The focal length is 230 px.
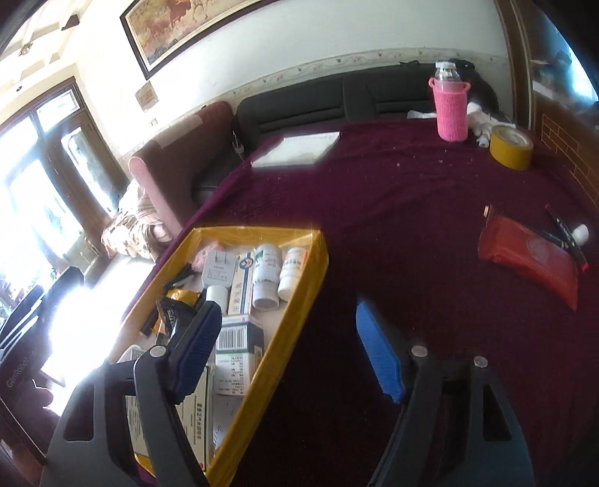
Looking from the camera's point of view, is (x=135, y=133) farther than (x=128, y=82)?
Yes

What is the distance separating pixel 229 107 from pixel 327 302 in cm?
188.7

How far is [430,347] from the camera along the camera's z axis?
0.543ft

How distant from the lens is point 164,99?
5.485 ft

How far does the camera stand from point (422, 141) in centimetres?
41.5

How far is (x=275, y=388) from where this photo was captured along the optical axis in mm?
189

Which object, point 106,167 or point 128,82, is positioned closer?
point 128,82

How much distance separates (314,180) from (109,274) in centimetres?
272.6

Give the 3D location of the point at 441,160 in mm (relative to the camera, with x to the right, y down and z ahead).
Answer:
(293, -163, 348)

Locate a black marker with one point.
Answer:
(567,238)

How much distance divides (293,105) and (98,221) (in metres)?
2.59

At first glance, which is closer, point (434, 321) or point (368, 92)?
point (434, 321)

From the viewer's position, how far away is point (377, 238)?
278 millimetres

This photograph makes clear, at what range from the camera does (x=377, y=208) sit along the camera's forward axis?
0.32 meters

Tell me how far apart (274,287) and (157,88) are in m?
2.42

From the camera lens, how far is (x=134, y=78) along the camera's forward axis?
149.3 centimetres

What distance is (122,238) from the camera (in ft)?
5.59

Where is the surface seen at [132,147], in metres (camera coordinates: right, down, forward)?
(-1.957, -1.240, 2.213)
